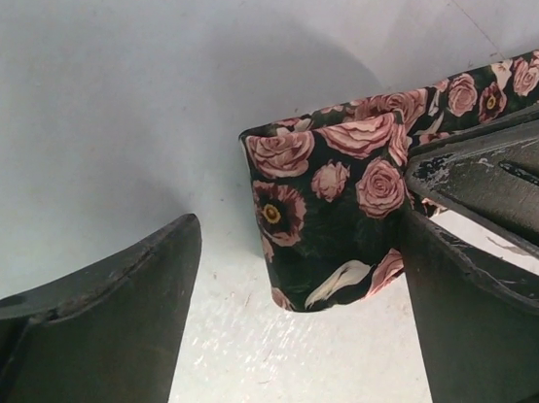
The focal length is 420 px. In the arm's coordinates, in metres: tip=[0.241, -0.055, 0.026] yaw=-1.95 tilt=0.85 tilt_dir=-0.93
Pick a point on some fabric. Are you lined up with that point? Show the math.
Fabric: pixel (327, 154)
Where the gripper would land if lowered vertically: (293, 220)
Offset right in the picture ≈ -0.001 m
Offset up in the picture ≈ 0.027 m
Picture right, in the arm's axes = (cos(yaw), sin(yaw)) = (cos(-1.95), sin(-1.95)) = (-0.370, -0.929)
Picture up, in the arm's axes = (-sin(yaw), cos(yaw)) = (0.929, -0.370)
Move = offset right · picture right + offset up · picture up = -0.001 · (-0.370, -0.929) + 0.027 · (0.929, -0.370) = (0.025, -0.009) m
Target = tip + move = (0.241, -0.055) + (0.025, -0.009) = (0.266, -0.064) m
Distance to move = √(0.025² + (-0.009)²) = 0.027 m
Lined up (within 0.02 m)? 0.027 ≥ 0.02, so no
